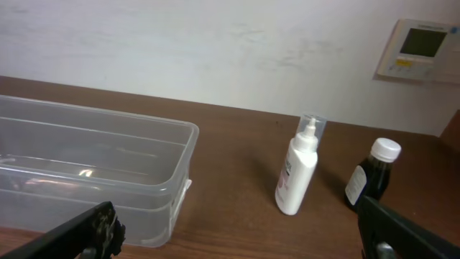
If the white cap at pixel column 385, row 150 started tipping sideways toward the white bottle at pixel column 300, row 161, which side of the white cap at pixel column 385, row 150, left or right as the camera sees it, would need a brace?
left

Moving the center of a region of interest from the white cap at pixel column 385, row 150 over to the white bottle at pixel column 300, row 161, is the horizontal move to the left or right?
left

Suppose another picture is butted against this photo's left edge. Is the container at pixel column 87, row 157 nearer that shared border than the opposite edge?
yes

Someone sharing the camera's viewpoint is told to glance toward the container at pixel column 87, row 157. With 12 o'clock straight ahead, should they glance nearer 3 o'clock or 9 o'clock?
9 o'clock

